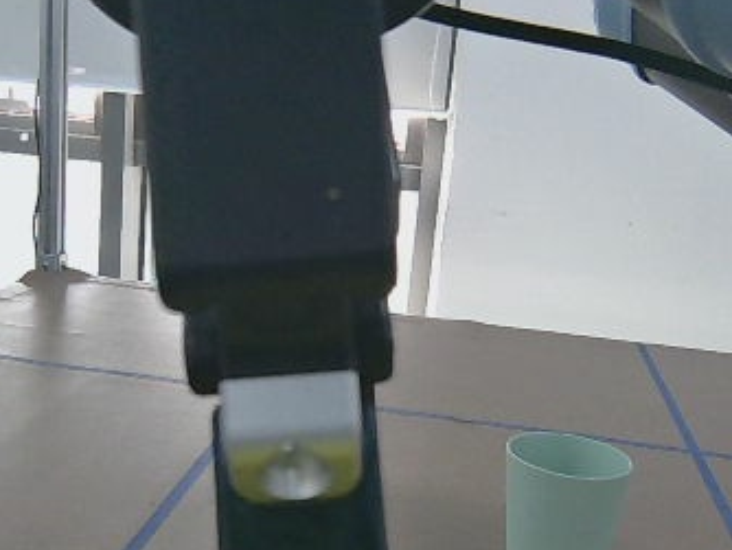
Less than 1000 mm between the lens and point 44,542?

yes

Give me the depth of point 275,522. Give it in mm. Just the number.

111

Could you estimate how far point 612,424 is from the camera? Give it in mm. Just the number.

971

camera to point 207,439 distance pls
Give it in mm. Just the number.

826

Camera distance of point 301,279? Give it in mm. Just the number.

101

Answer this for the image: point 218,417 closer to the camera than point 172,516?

yes

